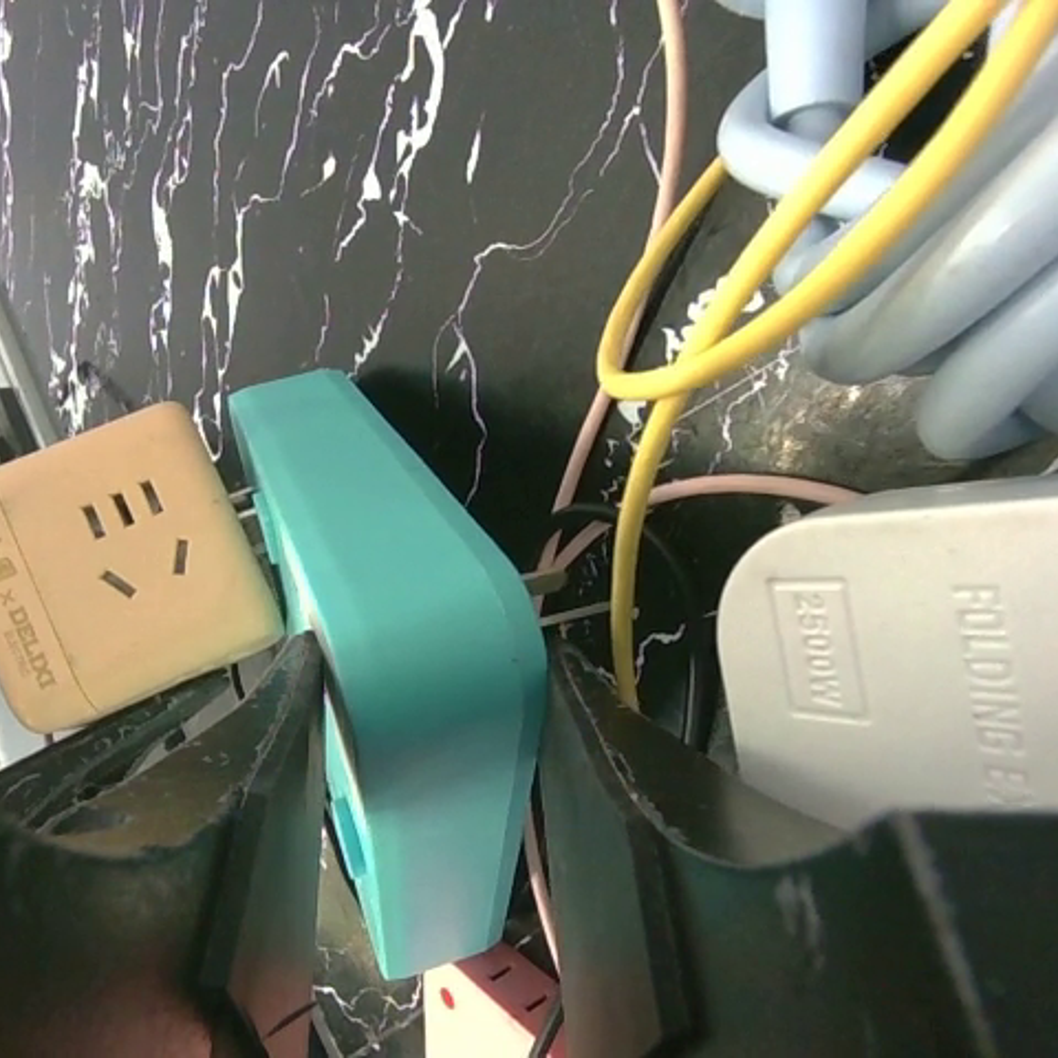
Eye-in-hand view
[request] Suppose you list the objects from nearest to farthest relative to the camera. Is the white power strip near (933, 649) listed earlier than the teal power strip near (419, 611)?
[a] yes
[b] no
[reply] a
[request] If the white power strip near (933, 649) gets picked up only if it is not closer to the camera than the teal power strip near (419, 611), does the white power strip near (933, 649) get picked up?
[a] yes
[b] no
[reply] b
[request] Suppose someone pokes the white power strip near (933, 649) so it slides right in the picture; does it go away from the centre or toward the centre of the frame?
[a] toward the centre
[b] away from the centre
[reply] b
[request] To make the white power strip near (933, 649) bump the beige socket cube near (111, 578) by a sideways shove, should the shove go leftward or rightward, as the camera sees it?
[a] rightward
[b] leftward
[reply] b
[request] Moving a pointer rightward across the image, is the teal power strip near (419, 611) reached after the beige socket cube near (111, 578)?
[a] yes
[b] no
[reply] a
